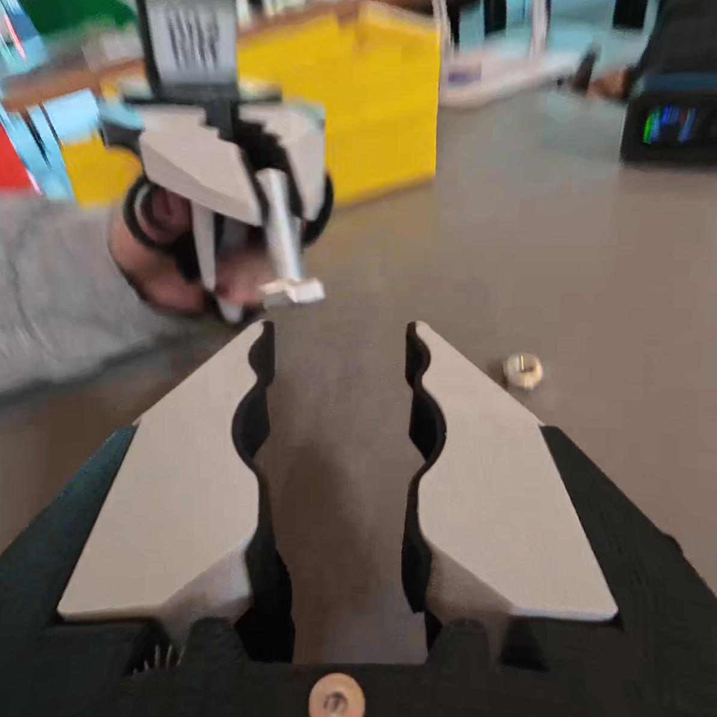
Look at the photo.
(1) Using depth, how far is the spot at pixel (x=579, y=225) from the spot at pixel (x=621, y=631) in inches? Just the number.
Solution: 12.3
(2) Report the depth value at the spot at pixel (x=35, y=582). Report lengths in inches. Just the number.
Solution: 2.5
(3) Estimate how far from the lens the spot at pixel (x=621, y=631) is. Report lengths in inches. Just the number.
Solution: 2.4
(4) Find the depth of the spot at pixel (x=555, y=145). Report lengths in inches. Just the number.
Solution: 16.8
(5) Distance of the spot at pixel (x=579, y=225) from the lens in inches? Just the number.
Solution: 12.8
(6) Is the spot at pixel (x=682, y=460) nearer than 6 inches to the camera or not? Yes or no?
Solution: no
(7) If I'm looking through this camera, how far away is the spot at pixel (x=88, y=573) in inches? Just the number.
Solution: 2.6
